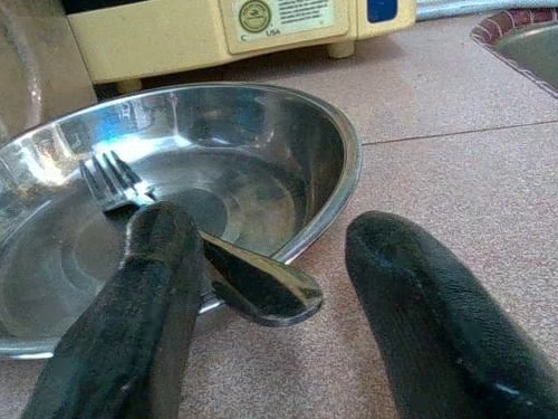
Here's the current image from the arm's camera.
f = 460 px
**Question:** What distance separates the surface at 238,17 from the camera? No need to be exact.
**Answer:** 11 inches.

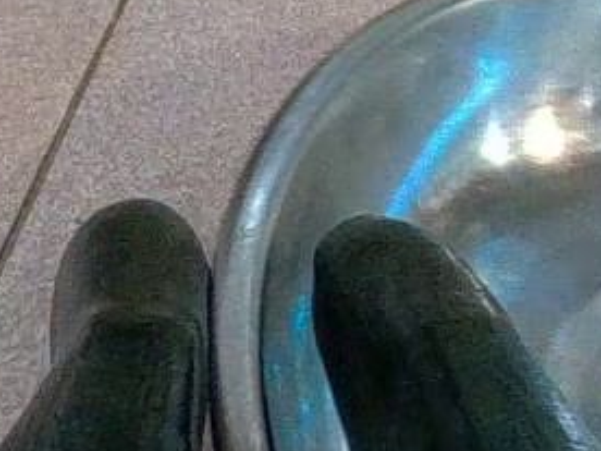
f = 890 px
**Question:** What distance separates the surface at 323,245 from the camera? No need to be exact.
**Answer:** 4 inches.

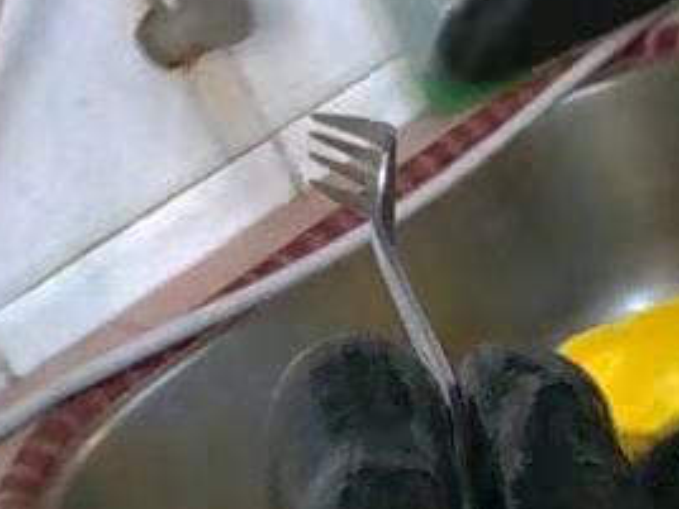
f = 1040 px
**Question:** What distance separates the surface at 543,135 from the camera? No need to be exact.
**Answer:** 22 inches.

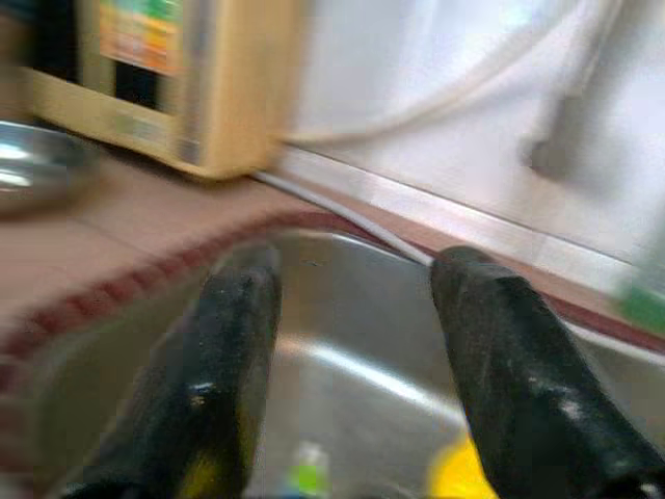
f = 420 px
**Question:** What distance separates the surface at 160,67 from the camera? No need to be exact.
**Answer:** 14 inches.

